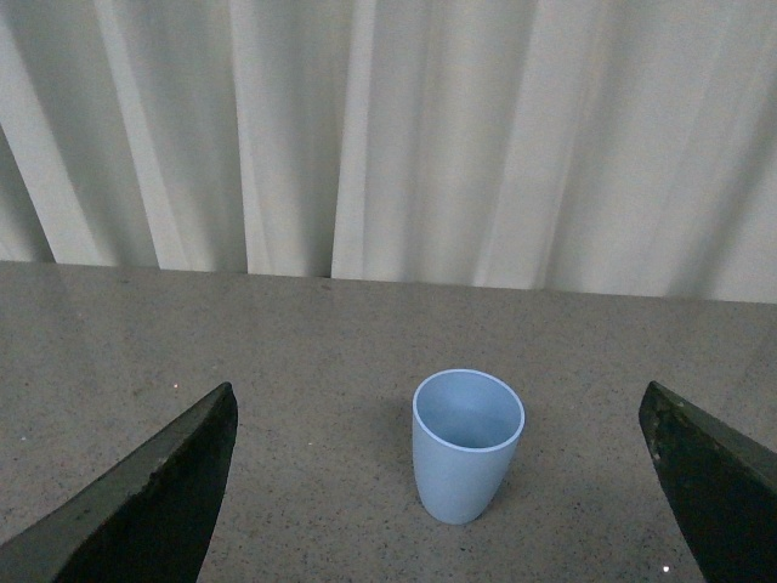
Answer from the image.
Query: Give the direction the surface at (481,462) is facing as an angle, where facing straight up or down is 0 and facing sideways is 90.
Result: approx. 83°
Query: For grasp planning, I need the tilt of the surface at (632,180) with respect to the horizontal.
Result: approx. 83°
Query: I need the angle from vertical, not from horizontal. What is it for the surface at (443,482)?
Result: approx. 8°
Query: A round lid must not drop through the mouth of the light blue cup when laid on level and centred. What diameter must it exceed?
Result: approx. 8 centimetres
